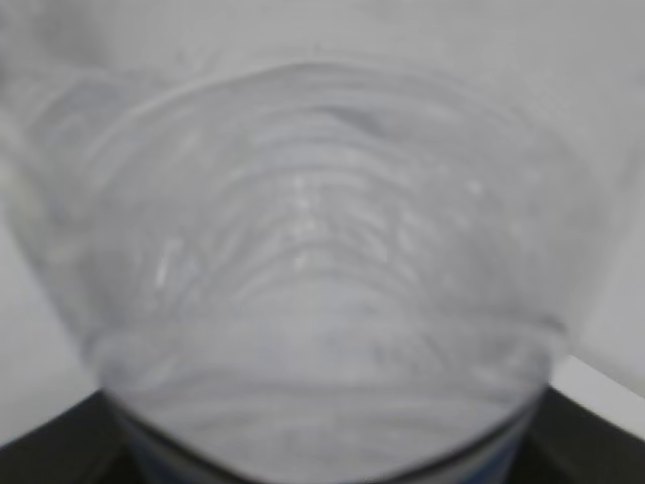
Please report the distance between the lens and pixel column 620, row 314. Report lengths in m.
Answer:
0.394 metres
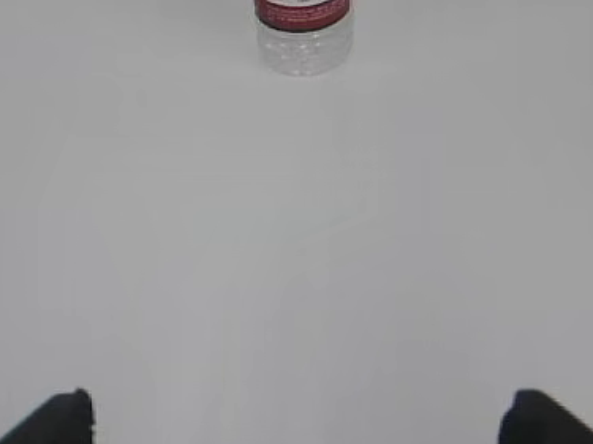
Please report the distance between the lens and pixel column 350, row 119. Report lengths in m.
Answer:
0.482 metres
